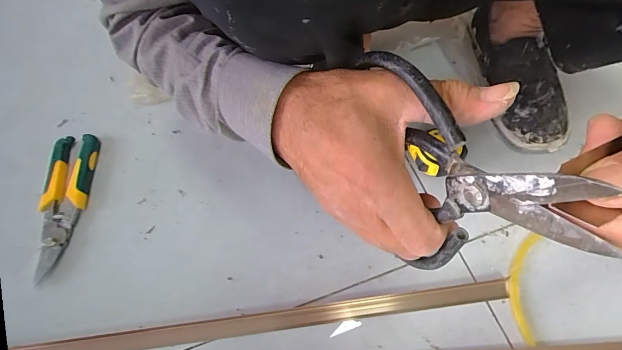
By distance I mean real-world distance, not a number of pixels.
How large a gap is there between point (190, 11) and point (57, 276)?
372 mm

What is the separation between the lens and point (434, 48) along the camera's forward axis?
590 mm

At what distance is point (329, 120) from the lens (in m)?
0.212

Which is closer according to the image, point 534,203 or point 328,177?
point 534,203

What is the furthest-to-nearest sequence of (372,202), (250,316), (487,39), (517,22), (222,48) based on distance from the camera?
1. (487,39)
2. (517,22)
3. (250,316)
4. (222,48)
5. (372,202)

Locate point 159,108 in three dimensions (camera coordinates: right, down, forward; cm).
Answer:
(-23.6, -10.3, 56.0)

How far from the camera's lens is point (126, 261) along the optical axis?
0.447 m

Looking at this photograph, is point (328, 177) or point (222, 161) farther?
point (222, 161)

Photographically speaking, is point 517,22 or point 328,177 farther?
point 517,22

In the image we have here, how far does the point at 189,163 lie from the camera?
519 mm

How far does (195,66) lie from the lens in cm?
27.0

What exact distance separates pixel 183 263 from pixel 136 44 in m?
0.265

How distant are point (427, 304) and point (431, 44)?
1.331 feet

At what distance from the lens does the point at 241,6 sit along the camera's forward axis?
15.2cm

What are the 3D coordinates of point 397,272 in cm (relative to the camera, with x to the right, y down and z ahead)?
(10.4, 11.6, 43.2)

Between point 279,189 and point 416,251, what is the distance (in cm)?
30.5

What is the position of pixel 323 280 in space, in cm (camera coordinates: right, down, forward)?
(1.5, 12.6, 43.2)

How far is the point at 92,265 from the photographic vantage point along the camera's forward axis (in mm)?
448

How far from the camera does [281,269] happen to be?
44.3cm

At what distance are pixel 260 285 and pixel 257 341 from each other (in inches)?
2.42

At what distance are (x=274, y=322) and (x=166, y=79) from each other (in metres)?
0.286

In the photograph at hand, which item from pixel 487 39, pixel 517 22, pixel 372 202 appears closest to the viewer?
pixel 372 202

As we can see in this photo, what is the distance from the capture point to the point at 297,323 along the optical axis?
415mm
